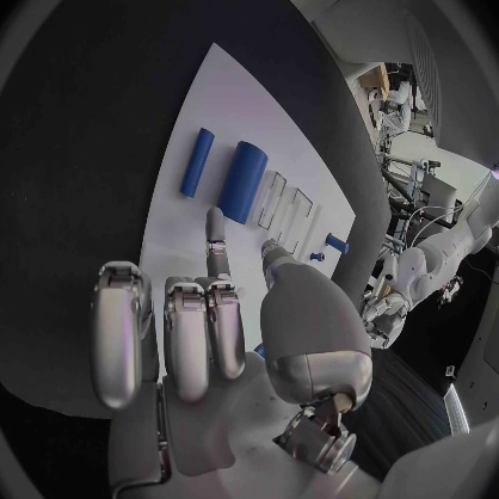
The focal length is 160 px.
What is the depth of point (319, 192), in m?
0.234
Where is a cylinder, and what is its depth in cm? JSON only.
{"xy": [247, 168], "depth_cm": 13.7}
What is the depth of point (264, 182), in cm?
18.1
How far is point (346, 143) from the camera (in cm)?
23.7
